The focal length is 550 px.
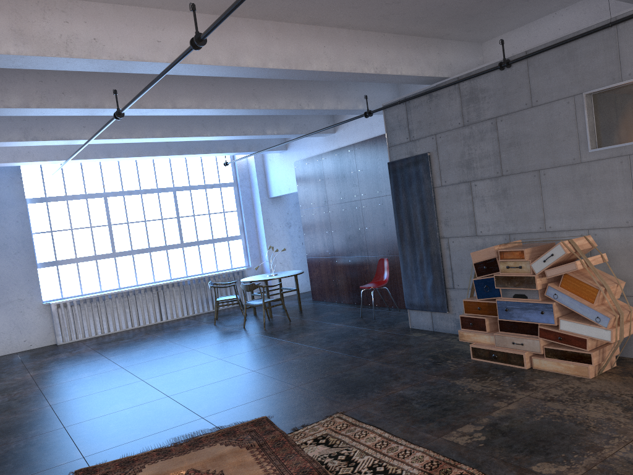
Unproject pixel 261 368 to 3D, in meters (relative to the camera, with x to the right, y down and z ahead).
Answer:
(-1.01, 1.54, 7.05)

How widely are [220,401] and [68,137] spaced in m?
4.86

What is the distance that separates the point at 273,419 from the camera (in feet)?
16.9

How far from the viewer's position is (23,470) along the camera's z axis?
4712 millimetres

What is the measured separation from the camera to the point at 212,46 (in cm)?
545

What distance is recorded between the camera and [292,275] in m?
10.9

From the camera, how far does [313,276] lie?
12.3 m

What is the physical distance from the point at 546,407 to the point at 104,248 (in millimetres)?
10070

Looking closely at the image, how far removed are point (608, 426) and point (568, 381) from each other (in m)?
1.05

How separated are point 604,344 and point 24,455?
18.3 feet

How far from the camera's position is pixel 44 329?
435 inches

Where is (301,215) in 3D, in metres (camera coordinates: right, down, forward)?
(-0.85, -0.76, 12.34)

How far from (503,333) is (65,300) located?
9.02 meters

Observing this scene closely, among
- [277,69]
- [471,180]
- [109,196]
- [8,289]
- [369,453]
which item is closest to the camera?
[369,453]

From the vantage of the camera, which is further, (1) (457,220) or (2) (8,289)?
(2) (8,289)

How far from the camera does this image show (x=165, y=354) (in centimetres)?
870

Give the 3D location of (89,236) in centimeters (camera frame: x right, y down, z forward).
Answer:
(-535, -28, 1169)

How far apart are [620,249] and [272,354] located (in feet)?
15.3

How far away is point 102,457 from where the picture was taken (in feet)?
15.6

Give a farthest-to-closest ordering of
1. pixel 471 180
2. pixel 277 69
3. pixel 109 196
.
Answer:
pixel 109 196 → pixel 471 180 → pixel 277 69

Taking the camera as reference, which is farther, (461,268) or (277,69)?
(461,268)

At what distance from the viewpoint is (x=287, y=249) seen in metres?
13.9
